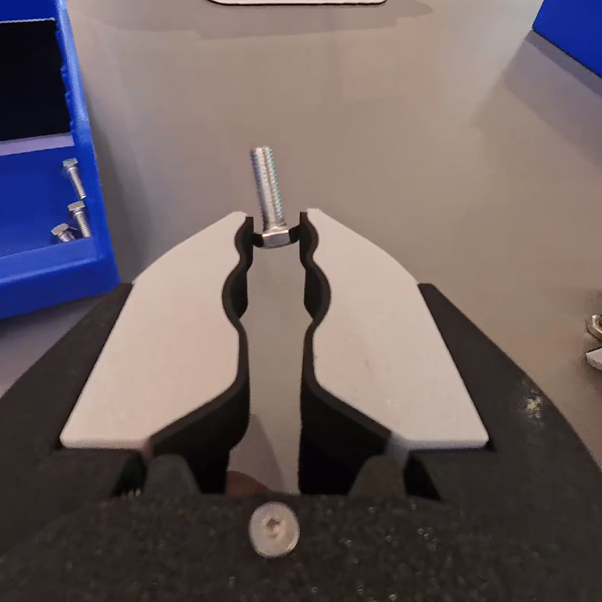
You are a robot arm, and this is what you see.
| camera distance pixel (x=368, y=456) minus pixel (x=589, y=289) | -0.189 m |
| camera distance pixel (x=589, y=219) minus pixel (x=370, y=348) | 0.215 m |
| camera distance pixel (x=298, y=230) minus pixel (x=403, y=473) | 0.056 m |
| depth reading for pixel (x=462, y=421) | 0.070 m |
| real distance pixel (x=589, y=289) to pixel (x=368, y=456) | 0.253 m |
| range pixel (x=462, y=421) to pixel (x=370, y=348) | 0.019 m |
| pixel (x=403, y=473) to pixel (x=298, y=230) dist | 0.076 m |
